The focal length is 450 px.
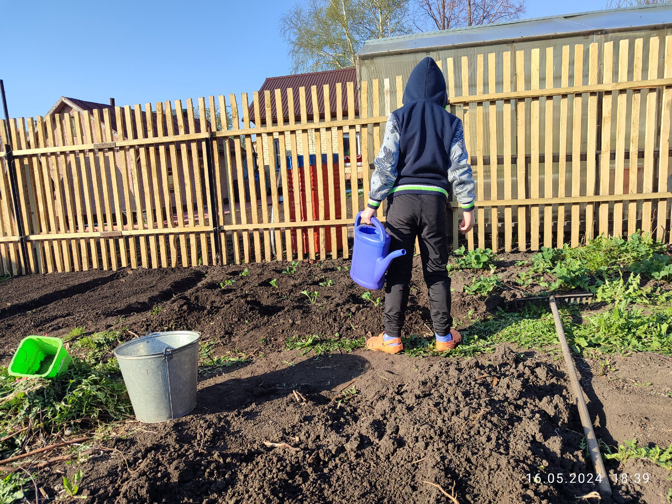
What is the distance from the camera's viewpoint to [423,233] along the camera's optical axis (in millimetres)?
3105

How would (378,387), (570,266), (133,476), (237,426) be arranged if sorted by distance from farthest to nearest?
(570,266) > (378,387) > (237,426) > (133,476)

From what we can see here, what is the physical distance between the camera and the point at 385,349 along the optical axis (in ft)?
10.8

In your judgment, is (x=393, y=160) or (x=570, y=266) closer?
(x=393, y=160)

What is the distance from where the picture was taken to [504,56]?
6.52 m

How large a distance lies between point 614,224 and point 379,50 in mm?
4094

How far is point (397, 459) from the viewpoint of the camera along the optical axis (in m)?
1.96

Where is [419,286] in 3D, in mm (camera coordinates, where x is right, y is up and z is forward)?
(824, -341, 4480)

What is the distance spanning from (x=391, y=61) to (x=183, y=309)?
195 inches

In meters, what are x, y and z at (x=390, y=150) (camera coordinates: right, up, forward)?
(0.37, 0.69, 3.06)

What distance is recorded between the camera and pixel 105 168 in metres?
6.46

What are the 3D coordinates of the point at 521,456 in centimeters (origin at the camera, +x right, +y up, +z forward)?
(78, -86, 190)

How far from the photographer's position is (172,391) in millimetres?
2381

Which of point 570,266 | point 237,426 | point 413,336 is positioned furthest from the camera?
point 570,266

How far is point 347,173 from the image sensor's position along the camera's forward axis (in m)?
13.6

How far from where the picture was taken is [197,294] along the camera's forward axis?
4.60m

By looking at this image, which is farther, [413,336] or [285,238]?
[285,238]

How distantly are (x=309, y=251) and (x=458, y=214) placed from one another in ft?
6.75

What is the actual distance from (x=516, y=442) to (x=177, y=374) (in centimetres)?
169

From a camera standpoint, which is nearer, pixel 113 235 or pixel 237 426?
pixel 237 426

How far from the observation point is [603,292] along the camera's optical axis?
12.7 feet

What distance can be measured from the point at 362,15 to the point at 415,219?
2570cm

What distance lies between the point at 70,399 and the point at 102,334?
1.45m
